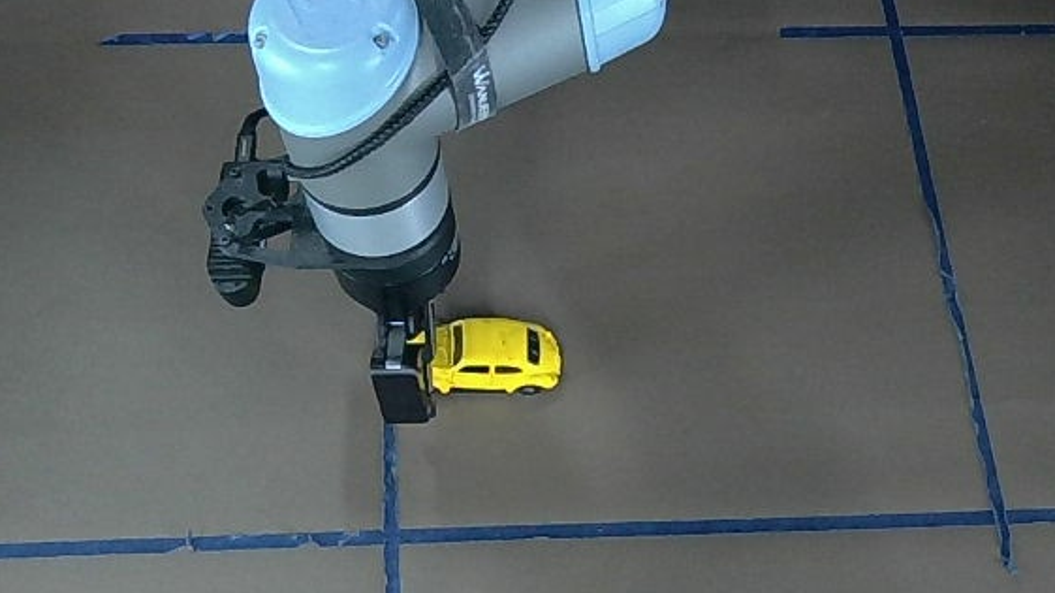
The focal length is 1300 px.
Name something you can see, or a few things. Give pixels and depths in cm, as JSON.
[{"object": "yellow beetle toy car", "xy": [472, 354], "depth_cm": 85.2}]
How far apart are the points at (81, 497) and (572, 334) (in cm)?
34.3
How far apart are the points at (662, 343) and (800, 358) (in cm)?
9.7
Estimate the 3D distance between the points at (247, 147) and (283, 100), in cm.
16.4
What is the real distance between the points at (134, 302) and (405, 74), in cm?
38.2
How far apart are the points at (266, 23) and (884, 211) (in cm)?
54.8
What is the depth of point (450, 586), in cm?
81.8
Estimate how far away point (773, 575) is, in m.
0.836
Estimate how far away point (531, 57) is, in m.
0.604
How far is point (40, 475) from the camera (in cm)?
84.3
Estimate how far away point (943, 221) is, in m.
0.954
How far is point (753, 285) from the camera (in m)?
0.922
